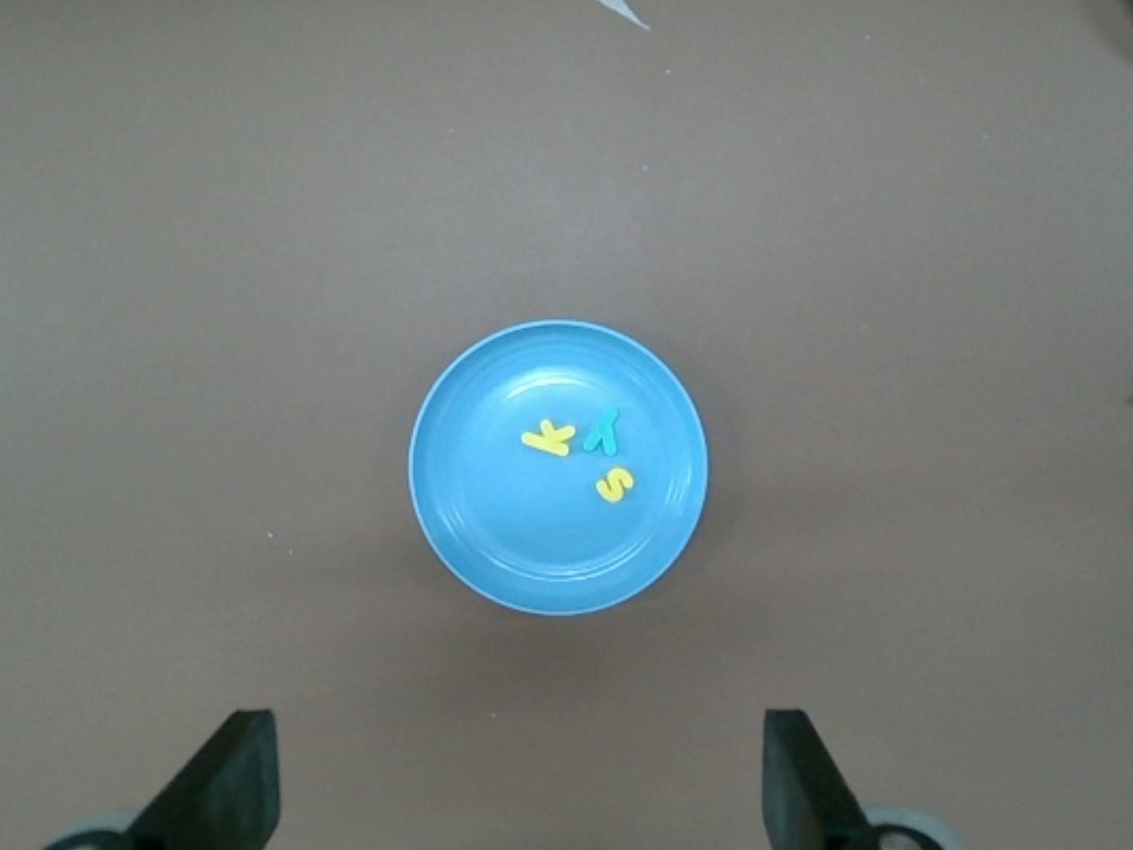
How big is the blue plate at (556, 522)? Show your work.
True size ≈ 19.6 cm
Edge pixels: (409, 467), (705, 467)
Size in the image = 705 - 409 = 296 px
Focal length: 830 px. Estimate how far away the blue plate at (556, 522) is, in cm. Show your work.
Distance from the camera = focal length × true size / size in the image = 830 × 19.6 / 296 = 55.0 cm
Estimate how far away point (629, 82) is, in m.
0.55
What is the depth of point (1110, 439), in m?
0.57
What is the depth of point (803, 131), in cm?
55.2
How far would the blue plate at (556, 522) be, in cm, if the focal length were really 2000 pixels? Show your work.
Distance from the camera = focal length × true size / size in the image = 2000 × 19.6 / 296 = 132.4 cm
